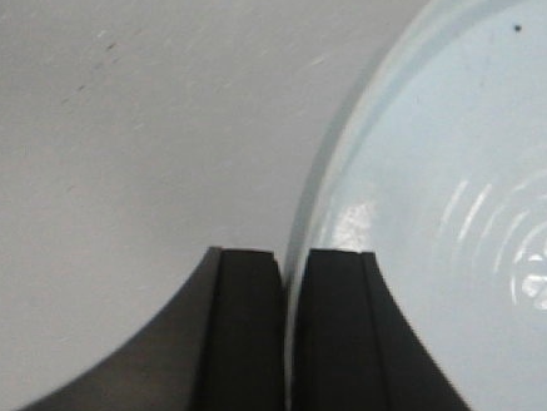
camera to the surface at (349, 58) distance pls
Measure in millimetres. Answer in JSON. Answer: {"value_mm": 237}
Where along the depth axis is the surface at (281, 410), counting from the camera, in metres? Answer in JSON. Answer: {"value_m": 0.077}
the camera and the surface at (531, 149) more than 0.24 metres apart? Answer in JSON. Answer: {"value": false}
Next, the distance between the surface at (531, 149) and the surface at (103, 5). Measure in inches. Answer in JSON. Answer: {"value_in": 6.2}
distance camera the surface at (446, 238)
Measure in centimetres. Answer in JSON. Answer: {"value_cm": 15.3}
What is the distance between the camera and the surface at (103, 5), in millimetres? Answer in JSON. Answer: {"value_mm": 223}
